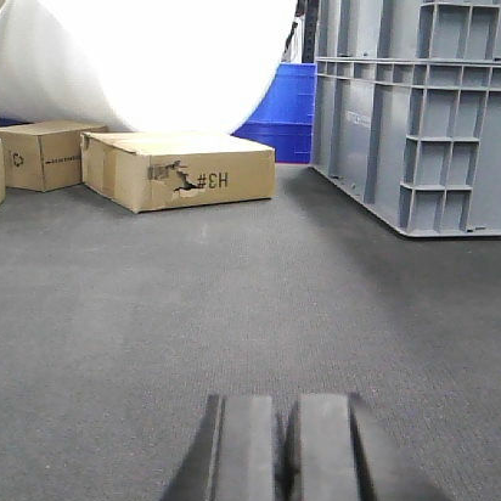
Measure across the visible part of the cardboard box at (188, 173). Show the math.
Physical span ≈ 32.5 cm
Opposite edges: (84, 172), (273, 174)
Span in pixels = sqrt((273 - 84)^2 + (174 - 172)^2) = 189 px
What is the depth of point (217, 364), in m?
0.48
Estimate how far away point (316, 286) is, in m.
0.65
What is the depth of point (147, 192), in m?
0.90
